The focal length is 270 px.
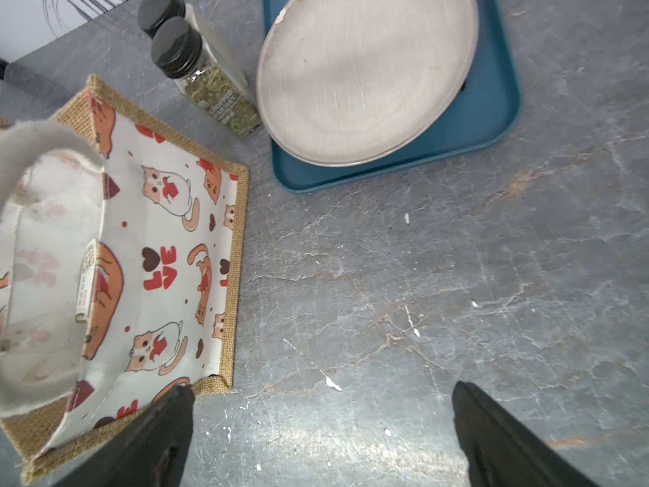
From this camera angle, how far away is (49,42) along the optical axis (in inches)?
21.50

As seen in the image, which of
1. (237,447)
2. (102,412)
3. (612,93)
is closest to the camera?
(102,412)

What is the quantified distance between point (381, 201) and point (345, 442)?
19.5cm

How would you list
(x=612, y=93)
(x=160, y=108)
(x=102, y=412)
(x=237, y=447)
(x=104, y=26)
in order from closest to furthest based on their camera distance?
(x=102, y=412)
(x=612, y=93)
(x=237, y=447)
(x=160, y=108)
(x=104, y=26)

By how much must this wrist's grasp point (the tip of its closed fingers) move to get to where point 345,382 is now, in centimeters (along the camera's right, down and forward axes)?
(1.8, 6.2, 14.1)

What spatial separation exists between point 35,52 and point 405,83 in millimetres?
723

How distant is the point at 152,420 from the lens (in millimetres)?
75

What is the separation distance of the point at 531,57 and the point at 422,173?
0.120 m

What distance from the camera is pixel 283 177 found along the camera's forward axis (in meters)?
0.280

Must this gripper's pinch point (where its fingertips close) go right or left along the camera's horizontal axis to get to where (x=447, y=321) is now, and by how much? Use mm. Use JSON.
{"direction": "right", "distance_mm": 97}

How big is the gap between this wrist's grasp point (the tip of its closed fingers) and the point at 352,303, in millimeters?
151

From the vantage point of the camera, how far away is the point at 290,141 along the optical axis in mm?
265

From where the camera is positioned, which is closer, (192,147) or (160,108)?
(192,147)

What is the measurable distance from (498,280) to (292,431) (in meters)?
0.212

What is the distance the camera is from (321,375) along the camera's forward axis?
245mm

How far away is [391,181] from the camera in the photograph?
0.248 m

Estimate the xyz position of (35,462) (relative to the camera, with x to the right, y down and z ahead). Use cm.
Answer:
(-14.7, 10.4, 13.8)

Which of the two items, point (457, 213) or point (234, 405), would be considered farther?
point (234, 405)

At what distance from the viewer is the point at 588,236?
0.637 feet

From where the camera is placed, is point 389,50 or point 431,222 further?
point 389,50

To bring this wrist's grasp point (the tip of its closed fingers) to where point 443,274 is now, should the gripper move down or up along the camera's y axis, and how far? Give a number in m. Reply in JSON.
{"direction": "up", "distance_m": 0.027}

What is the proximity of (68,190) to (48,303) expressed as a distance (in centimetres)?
9.7

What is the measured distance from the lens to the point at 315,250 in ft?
0.866

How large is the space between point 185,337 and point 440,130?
0.268 m

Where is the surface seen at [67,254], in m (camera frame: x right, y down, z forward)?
(-0.249, 0.010, 0.262)

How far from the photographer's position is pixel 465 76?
21.1 cm

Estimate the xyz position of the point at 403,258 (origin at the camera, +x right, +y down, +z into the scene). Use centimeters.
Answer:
(6.8, 1.2, 23.5)
